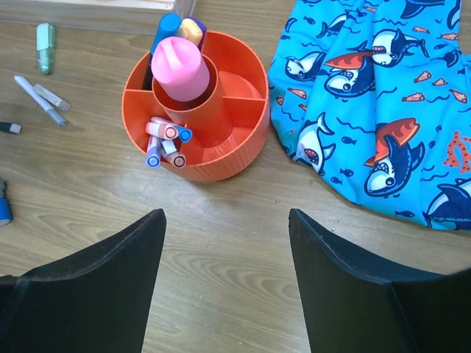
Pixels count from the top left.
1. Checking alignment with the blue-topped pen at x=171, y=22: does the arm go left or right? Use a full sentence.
To line up with the blue-topped pen at x=171, y=22, the gripper must shift left.
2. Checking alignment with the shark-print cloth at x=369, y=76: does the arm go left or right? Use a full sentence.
To line up with the shark-print cloth at x=369, y=76, the gripper must shift right.
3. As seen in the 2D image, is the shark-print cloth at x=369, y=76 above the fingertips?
Yes.
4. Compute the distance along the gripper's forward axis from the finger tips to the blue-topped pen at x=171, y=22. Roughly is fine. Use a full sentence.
Looking down the gripper's axis, the fingertips are behind the blue-topped pen at x=171, y=22 by 18 cm.
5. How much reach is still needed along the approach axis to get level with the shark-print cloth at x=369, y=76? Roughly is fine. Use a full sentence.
The remaining forward travel before the fingers are even with the shark-print cloth at x=369, y=76 is 21 cm.
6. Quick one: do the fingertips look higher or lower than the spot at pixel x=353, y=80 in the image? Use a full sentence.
The fingertips are lower in the image.
